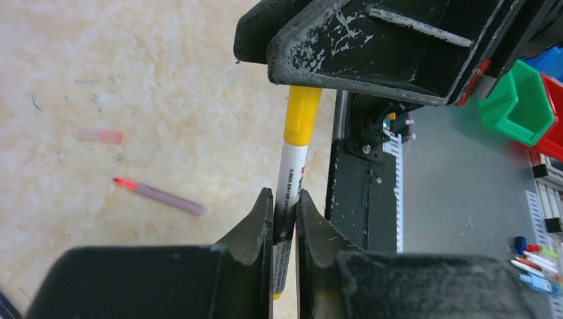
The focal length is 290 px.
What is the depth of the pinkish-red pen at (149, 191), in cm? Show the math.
True span: about 10.5 cm
Endpoints: (113, 178), (206, 212)
Apparent span = sqrt((206 - 113)^2 + (212 - 178)^2) = 99 px
Depth = focal length * true span / apparent span = 290 * 10.5 / 99 = 30.8 cm
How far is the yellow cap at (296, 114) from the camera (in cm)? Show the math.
True span: about 1.0 cm
Endpoints: (286, 113), (314, 118)
Apparent span = sqrt((314 - 286)^2 + (118 - 113)^2) = 28 px
Depth = focal length * true span / apparent span = 290 * 1.0 / 28 = 10.4 cm
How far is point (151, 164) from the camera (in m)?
0.33
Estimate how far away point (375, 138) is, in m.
0.47
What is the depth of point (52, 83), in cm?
31.8
